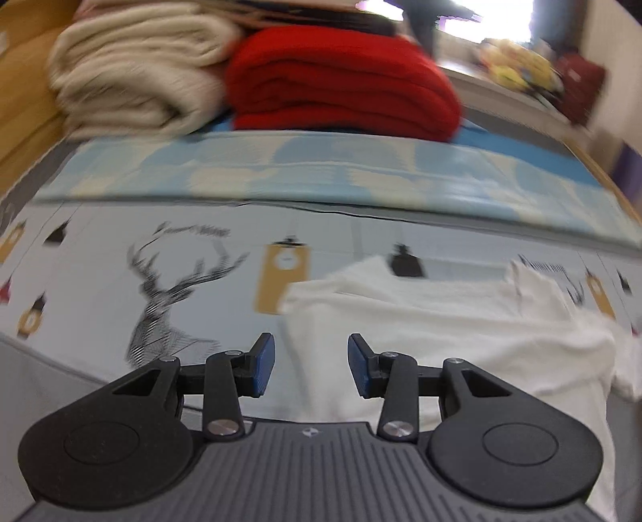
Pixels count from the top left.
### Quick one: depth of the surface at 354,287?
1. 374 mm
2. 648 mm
1.

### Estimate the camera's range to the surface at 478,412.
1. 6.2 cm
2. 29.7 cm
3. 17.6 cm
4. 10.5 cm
1.

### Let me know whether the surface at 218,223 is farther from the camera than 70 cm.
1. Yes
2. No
2.

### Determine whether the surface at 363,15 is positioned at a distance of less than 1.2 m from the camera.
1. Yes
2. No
1.

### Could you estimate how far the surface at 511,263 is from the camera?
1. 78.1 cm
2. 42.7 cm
2.

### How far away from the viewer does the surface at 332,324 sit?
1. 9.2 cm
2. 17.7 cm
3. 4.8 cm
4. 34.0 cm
4.

